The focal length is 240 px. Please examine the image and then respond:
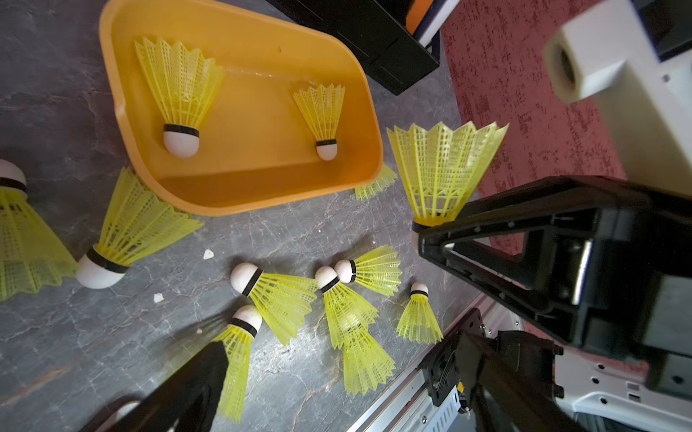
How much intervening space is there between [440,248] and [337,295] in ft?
0.559

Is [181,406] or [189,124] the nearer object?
[181,406]

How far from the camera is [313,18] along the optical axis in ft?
1.061

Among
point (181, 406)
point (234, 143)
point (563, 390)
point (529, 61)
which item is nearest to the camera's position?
point (181, 406)

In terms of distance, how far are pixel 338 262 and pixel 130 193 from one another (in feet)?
0.692

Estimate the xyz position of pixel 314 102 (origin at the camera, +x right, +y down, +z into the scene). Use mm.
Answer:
(-33, -120, 278)

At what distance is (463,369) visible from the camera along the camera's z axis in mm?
94

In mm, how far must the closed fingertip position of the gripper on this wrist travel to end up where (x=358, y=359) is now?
209

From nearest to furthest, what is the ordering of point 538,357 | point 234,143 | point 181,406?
1. point 181,406
2. point 234,143
3. point 538,357

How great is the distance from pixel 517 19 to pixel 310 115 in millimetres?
572

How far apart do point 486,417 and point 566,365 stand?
1.168 feet

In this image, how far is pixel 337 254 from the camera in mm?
320

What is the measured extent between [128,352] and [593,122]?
774 mm

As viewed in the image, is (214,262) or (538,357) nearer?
(214,262)

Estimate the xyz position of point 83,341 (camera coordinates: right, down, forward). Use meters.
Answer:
(-0.188, 0.086, 0.175)

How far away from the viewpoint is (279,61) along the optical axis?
280 millimetres

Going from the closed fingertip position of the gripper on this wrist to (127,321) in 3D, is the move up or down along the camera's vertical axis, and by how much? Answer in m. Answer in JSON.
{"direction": "down", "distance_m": 0.028}

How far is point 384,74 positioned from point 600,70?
34.7cm

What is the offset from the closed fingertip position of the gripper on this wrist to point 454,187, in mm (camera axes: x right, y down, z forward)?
(63, -65, 41)

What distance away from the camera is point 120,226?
166 mm

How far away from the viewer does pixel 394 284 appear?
0.304 metres

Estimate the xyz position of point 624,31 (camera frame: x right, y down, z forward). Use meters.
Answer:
(0.109, -0.066, 0.093)

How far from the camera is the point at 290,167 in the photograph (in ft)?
0.956

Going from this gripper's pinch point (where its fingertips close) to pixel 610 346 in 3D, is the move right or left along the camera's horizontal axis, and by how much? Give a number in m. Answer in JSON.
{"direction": "right", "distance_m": 0.112}

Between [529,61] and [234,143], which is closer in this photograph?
[234,143]

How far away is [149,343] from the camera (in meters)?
0.196

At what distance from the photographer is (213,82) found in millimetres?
212
